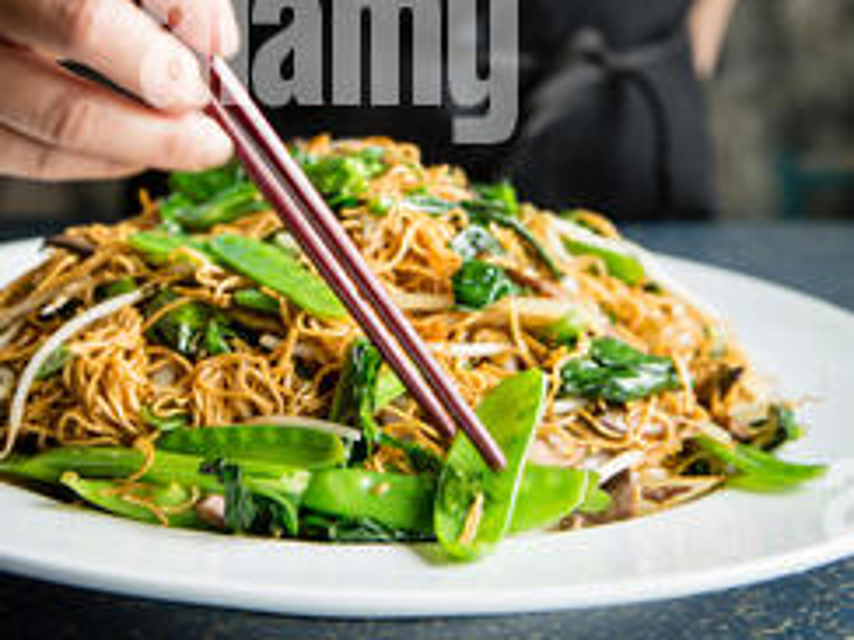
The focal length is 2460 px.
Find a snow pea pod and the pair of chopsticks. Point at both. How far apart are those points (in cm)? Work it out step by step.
Snow pea pod: at (474, 480), depth ≈ 60.7 cm
Pair of chopsticks: at (218, 75), depth ≈ 60.0 cm
Gap across the image ≈ 11.8 cm
Depth gap = 60.7 − 60.0 = 0.7 cm
Total distance = √(gap across the image² + depth gap²) = √(11.8² + 0.7²) = 11.8 cm
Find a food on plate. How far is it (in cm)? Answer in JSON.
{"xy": [316, 403], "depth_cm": 66.4}
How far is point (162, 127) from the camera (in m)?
0.601
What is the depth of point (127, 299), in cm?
69.2
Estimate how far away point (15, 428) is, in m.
0.650
